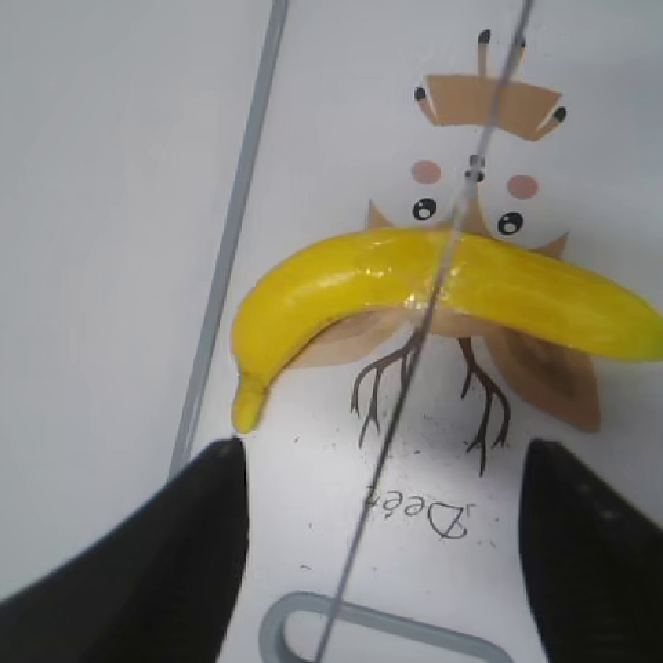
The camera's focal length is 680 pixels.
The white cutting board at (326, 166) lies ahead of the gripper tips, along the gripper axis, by 218 mm.
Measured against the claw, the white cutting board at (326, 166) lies left.
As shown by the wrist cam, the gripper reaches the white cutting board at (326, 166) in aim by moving up.
